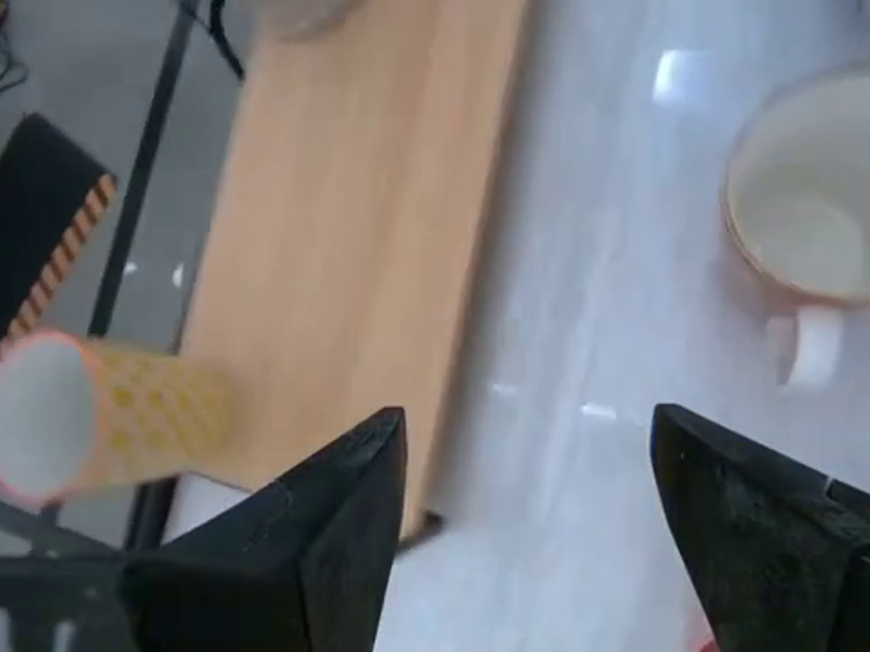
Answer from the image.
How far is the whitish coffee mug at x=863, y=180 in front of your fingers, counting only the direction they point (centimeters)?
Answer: 14.6 cm
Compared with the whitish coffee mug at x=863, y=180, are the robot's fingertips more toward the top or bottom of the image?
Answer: bottom
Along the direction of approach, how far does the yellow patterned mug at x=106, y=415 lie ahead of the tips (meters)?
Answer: 0.148 m
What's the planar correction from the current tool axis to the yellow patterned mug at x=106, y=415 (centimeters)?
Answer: left 18.6 cm and down 7.6 cm
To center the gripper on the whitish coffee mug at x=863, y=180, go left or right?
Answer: right
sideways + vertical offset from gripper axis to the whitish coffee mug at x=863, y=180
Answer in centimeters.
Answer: right 14.6 cm and up 3.3 cm
